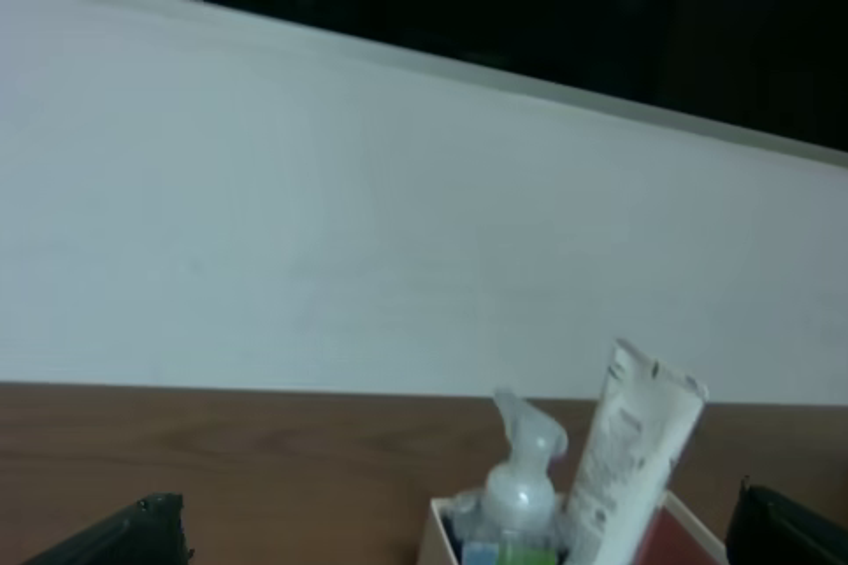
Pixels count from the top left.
Query: Is the tube seen at (650, 402) leftwards compared to the claw?
A) Yes
B) No
Result: B
Query: how far do the fingers have to go forward to get to the tube seen at (650, 402)
A) 12.5 centimeters
B) 20.8 centimeters
C) 4.5 centimeters
D) 7.5 centimeters
Result: B
